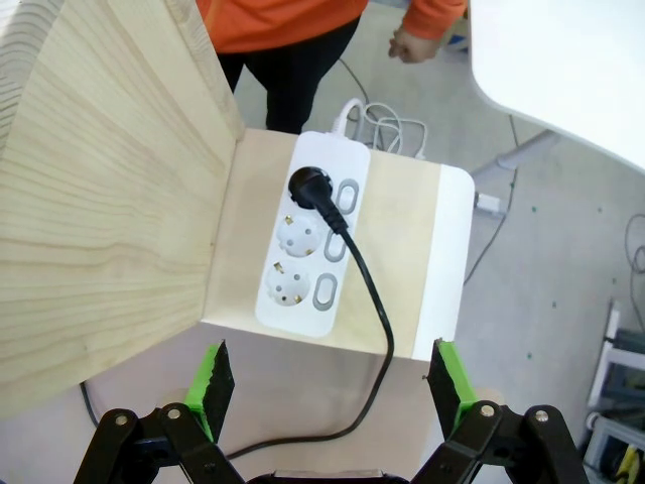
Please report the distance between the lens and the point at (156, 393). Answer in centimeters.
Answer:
I'd estimate 38.0 centimeters.
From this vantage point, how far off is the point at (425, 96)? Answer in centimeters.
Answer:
Approximately 135.9 centimeters.
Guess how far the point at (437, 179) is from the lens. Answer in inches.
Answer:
Roughly 14.1 inches.
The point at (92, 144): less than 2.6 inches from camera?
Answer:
No
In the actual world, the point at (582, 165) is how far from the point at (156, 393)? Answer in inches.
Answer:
It comes to 71.3 inches.
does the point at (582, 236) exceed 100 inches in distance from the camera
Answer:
No
